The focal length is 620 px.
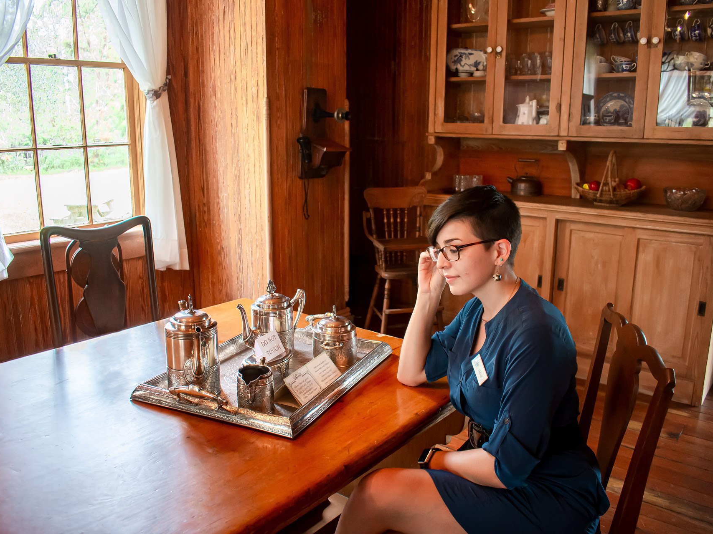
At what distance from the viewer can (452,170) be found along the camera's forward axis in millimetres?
4167

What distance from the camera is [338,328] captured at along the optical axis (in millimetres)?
1711

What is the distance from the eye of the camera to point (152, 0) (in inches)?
129

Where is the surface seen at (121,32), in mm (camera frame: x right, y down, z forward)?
(-1198, -1195, 3185)

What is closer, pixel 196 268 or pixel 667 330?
pixel 667 330

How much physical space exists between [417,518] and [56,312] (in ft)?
4.54

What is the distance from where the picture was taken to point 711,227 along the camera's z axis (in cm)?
294

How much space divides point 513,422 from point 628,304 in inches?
86.8

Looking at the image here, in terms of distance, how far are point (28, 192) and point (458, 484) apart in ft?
8.53

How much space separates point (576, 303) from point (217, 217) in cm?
208

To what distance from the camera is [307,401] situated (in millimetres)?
1493

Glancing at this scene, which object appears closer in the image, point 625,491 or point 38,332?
point 625,491

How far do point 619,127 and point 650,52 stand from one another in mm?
379

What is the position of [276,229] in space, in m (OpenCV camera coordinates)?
(-0.44, -0.20, 3.39)

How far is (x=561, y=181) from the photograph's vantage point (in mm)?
3805

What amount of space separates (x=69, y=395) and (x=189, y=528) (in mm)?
668

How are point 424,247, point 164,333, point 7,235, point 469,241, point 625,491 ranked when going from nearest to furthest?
point 625,491 < point 469,241 < point 164,333 < point 7,235 < point 424,247

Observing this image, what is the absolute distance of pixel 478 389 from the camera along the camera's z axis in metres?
1.49

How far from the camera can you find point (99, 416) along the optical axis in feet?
4.71

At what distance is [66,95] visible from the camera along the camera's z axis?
315 centimetres

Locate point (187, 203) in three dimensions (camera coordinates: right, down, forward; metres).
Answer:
(-0.99, -0.37, 3.68)

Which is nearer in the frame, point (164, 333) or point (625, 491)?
point (625, 491)

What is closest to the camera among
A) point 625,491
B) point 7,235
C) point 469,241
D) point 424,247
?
point 625,491
